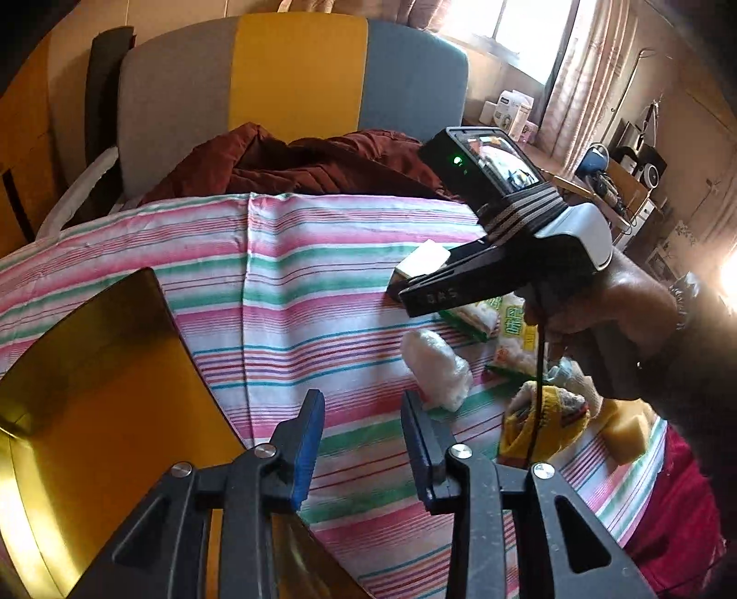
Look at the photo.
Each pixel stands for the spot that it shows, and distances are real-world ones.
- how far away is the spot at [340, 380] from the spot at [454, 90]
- 99.8cm.
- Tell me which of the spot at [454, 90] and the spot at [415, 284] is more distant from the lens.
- The spot at [454, 90].
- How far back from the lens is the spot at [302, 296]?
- 24.9cm.
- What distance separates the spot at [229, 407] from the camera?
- 17.7cm.
